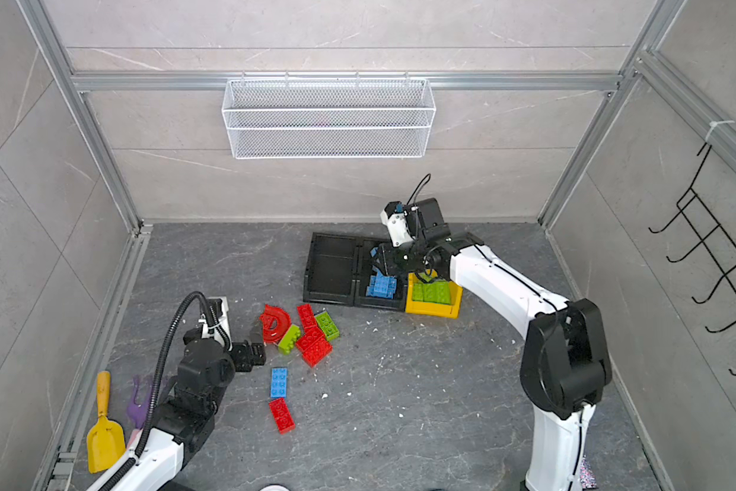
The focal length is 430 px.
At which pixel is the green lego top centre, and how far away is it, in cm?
(331, 331), 99.0 cm
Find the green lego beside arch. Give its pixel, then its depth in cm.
(292, 335), 97.0 cm
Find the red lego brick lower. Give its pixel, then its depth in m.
(282, 415), 0.868 m
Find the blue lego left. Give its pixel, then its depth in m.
(280, 377), 0.916 m
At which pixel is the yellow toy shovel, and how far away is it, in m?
(107, 435), 0.836 m
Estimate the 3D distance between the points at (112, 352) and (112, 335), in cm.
6.4
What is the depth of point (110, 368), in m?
0.95
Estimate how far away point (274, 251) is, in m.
1.17
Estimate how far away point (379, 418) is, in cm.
88.0
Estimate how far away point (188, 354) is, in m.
0.63
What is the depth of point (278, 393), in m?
0.90
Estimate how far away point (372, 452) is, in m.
0.84
